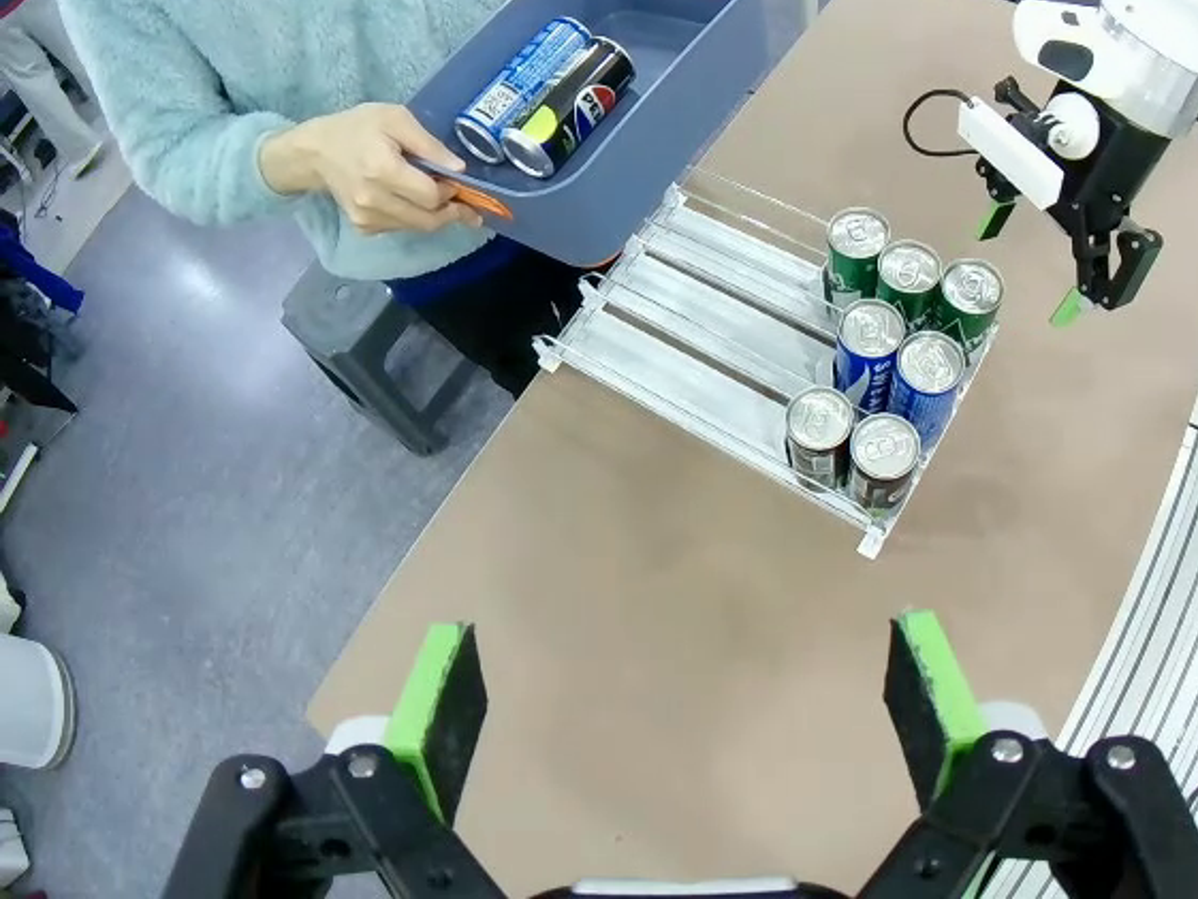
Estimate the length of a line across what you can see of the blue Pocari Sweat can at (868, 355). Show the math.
Actual size: about 4.6 cm
Edges: (838, 348), (896, 362)
Size in the image = sqrt((896 - 838)^2 + (362 - 348)^2) = 60 px
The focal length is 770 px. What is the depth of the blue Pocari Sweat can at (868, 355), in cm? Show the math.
Depth = focal length * actual size / size in the image = 770 * 4.6 / 60 = 59.0 cm
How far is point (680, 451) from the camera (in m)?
0.708
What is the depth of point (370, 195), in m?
0.486
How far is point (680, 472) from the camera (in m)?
0.701
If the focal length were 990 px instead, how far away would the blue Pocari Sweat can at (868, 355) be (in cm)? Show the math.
Depth = focal length * actual size / size in the image = 990 * 4.6 / 60 = 75.9 cm
